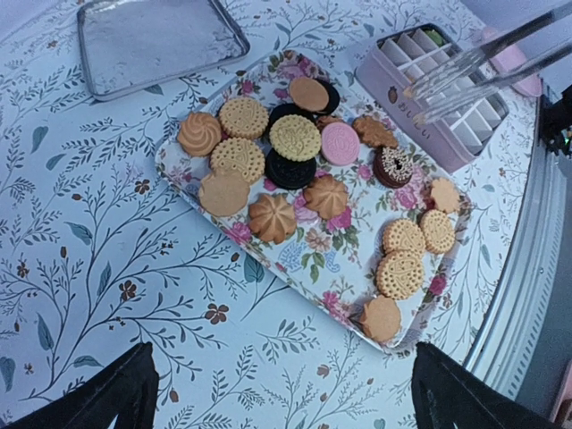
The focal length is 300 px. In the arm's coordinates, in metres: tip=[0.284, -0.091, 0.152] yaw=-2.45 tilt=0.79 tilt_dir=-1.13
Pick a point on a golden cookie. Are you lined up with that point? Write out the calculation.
Golden cookie: pixel (241, 155)
Where the gripper would land if it went straight down: (239, 329)
Offset right in the image ≈ -0.005 m
Offset up in the image ≈ 0.147 m
Image right, in the arm's axes = (cos(yaw), sin(yaw)) = (cos(-2.45), sin(-2.45)) = (-0.770, -0.638)
Image up, in the arm's axes = (-sin(yaw), cos(yaw)) = (0.638, -0.770)
Move = offset right × image right + offset up × image up = -0.005 × (-0.770, -0.638) + 0.147 × (0.638, -0.770) = (0.098, -0.110) m
Target = tip + move = (0.284, -0.091) + (0.098, -0.110) = (0.382, -0.201) m
Length of the move = √(0.098² + (-0.110)²) = 0.147 m
Lined up (within 0.02 m)? 0.147 ≥ 0.02, so no
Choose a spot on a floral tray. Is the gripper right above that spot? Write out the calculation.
Floral tray: pixel (331, 258)
Where the gripper would land if it went straight down: (239, 329)
Offset right in the image ≈ 0.079 m
Offset up in the image ≈ 0.061 m
Image right, in the arm's axes = (cos(yaw), sin(yaw)) = (cos(-2.45), sin(-2.45)) = (-0.770, -0.638)
Image up, in the arm's axes = (-sin(yaw), cos(yaw)) = (0.638, -0.770)
Move = offset right × image right + offset up × image up = 0.079 × (-0.770, -0.638) + 0.061 × (0.638, -0.770) = (-0.022, -0.097) m
Target = tip + move = (0.284, -0.091) + (-0.022, -0.097) = (0.262, -0.188) m
Length of the move = √((-0.022)² + (-0.097)²) = 0.099 m
Lined up (within 0.02 m)? 0.099 ≥ 0.02, so no
